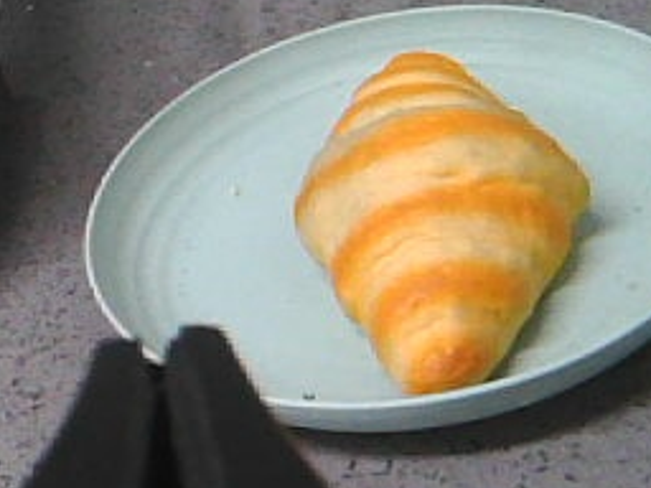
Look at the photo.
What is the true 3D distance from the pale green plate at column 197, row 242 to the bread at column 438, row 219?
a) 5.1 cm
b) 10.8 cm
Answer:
b
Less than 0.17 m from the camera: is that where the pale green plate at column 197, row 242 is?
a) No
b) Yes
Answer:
a
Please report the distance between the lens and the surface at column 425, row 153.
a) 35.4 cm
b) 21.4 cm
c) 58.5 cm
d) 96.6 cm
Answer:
a
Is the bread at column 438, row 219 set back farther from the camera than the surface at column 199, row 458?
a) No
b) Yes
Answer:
b
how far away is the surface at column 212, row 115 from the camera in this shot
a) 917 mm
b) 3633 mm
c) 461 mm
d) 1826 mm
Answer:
c
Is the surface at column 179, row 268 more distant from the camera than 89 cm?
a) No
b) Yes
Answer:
a
